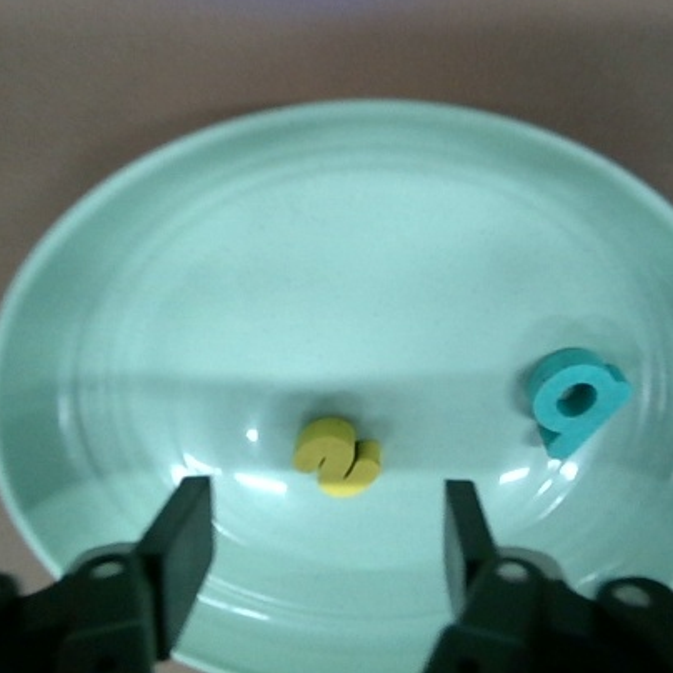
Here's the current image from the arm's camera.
Input: The green plate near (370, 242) left of the gripper?
(A) Yes (B) No
Output: B
Input: I need the approach-axis distance from the fingertips to the green plate.
Output: 6 mm
